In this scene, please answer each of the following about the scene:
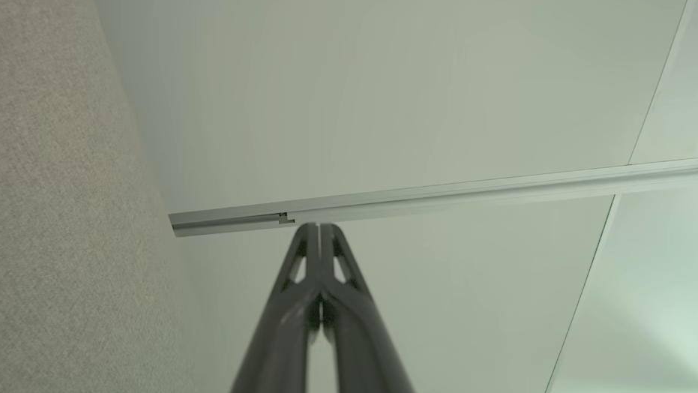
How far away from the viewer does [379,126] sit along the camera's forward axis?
57.5 centimetres

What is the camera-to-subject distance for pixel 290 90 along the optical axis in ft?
1.726

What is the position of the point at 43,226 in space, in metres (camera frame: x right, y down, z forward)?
(-0.172, 0.017, 0.194)

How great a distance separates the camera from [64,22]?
227mm

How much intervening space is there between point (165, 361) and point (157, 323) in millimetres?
41

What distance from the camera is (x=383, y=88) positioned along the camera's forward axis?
546mm

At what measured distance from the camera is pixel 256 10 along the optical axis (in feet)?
1.547

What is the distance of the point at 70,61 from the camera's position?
231mm

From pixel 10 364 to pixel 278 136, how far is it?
43.3cm

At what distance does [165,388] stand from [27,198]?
237 millimetres

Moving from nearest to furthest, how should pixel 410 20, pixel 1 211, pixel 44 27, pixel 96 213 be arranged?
1. pixel 1 211
2. pixel 44 27
3. pixel 96 213
4. pixel 410 20

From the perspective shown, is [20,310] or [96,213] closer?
[20,310]

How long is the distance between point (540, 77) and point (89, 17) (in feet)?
1.899

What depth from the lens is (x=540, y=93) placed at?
0.583 meters

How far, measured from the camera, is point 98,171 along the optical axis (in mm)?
254

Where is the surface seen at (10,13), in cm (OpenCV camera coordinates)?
(-18.3, -9.9, 17.8)

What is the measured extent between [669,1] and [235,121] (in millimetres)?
661

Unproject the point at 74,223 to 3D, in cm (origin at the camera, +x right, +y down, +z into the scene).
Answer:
(-17.5, 1.8, 22.3)

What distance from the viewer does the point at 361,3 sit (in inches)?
19.07

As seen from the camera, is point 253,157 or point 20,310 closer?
point 20,310

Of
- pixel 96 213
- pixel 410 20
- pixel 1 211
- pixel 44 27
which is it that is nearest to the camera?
pixel 1 211

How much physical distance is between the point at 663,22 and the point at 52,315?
0.795 metres

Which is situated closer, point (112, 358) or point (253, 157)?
point (112, 358)
